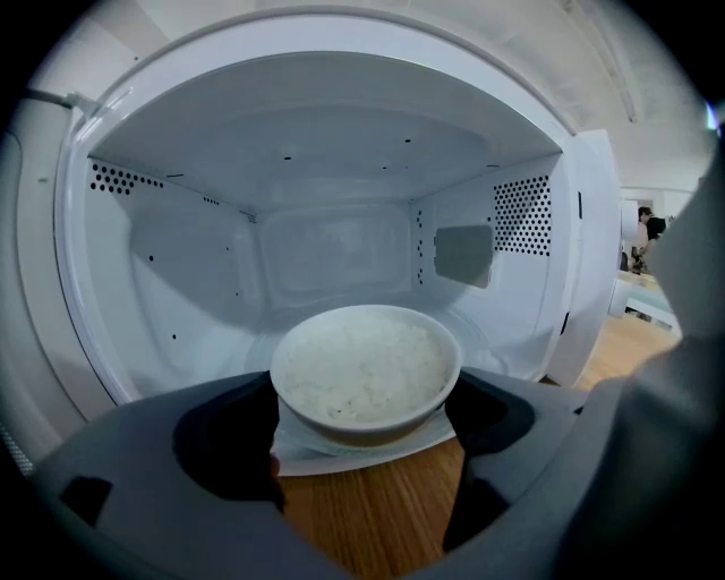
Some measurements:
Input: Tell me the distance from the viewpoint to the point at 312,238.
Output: 27.9 centimeters
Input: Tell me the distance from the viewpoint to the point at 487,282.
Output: 16.5 centimeters
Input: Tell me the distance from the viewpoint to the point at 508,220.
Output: 12.6 centimeters
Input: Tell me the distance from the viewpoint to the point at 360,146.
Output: 12.5 centimeters
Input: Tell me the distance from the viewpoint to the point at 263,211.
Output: 23.6 centimeters
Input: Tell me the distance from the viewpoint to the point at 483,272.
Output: 17.0 centimeters
